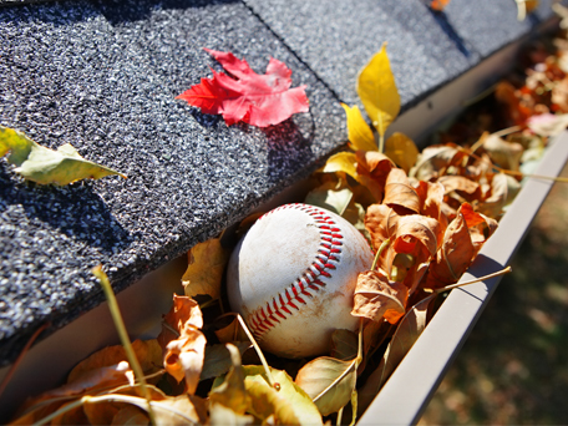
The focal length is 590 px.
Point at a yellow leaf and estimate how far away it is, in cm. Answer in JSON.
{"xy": [36, 156], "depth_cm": 24.6}
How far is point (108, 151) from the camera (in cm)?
27.7
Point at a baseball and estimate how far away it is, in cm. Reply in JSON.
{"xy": [298, 278], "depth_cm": 28.6}
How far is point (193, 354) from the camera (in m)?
0.25
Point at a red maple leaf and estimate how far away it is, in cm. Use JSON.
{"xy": [248, 92], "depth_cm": 33.9}
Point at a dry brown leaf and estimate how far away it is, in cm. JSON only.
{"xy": [183, 341], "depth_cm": 26.0}
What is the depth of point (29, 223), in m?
0.24
